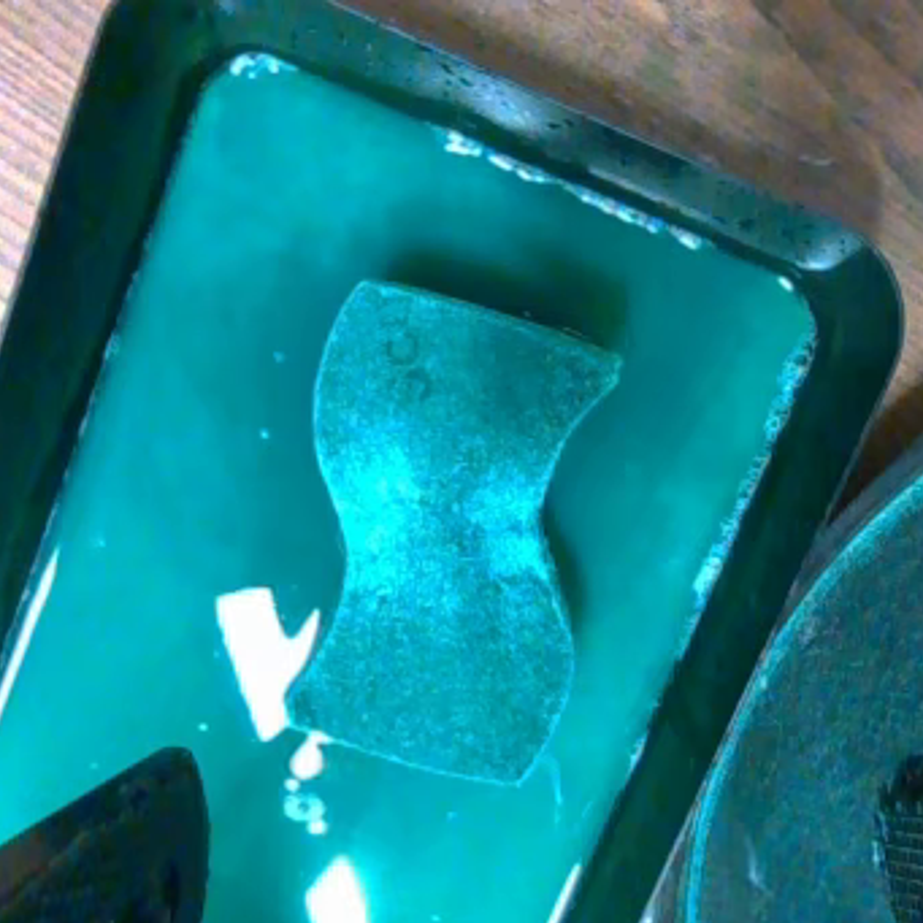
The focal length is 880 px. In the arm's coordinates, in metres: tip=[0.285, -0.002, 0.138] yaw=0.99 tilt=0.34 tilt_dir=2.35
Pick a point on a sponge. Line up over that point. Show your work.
Sponge: at (445, 542)
Spot straight below the gripper: (503, 562)
Error right in the picture ≈ -0.014 m
Error up in the picture ≈ 0.005 m
Picture right, in the arm's axes = (cos(yaw), sin(yaw)) = (cos(0.99), sin(0.99)) = (0.549, 0.836)
Picture up, in the arm's axes = (-sin(yaw), cos(yaw)) = (-0.836, 0.549)
Move = error right × picture right + error up × picture up = -0.014 × (0.549, 0.836) + 0.005 × (-0.836, 0.549) = (-0.012, -0.009) m
Goal = tip + move = (0.285, -0.002) + (-0.012, -0.009) = (0.273, -0.011) m
Length of the move = √((-0.012)² + (-0.009)²) = 0.015 m
Already lined up (within 0.02 m)? 0.015 < 0.02, so yes
